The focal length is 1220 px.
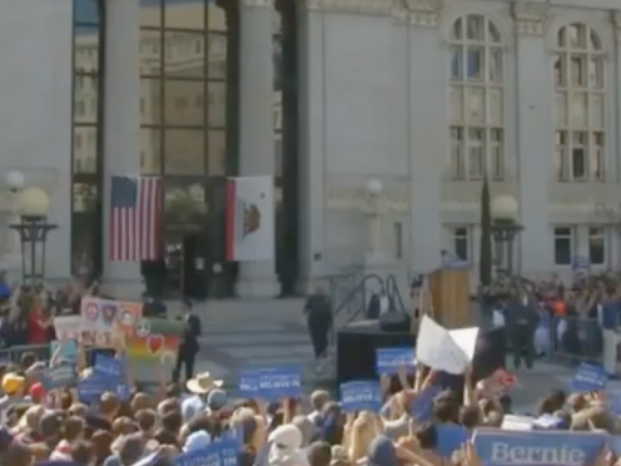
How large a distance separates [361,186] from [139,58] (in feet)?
24.6

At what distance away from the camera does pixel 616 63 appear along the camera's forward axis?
4207cm

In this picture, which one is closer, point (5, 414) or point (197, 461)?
point (197, 461)

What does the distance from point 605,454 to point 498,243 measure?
1297 inches

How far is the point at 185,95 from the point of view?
35.8 meters

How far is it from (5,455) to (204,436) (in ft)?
7.27

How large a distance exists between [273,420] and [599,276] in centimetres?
2607

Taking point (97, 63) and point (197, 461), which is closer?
point (197, 461)

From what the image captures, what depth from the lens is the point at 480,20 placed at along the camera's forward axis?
1579 inches

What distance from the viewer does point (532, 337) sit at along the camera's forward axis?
88.1 feet

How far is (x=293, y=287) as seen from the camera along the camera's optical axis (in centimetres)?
3613

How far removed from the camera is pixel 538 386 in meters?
24.8

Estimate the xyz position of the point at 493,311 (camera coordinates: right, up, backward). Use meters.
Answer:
(4.34, -1.85, -29.14)

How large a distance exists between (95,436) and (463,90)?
32311mm

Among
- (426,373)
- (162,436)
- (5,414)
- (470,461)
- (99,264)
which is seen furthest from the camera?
(99,264)

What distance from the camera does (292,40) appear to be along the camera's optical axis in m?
36.8

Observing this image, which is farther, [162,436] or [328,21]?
[328,21]

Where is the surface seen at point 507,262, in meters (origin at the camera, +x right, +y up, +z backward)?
(6.19, -0.92, -38.68)

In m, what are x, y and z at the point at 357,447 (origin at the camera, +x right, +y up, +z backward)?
(0.37, -1.71, -9.77)

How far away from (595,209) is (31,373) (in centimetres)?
3036

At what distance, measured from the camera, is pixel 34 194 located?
101 feet

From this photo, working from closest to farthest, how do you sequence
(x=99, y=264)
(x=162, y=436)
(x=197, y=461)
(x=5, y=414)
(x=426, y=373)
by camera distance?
(x=197, y=461)
(x=162, y=436)
(x=5, y=414)
(x=426, y=373)
(x=99, y=264)

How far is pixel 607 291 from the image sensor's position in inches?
1155
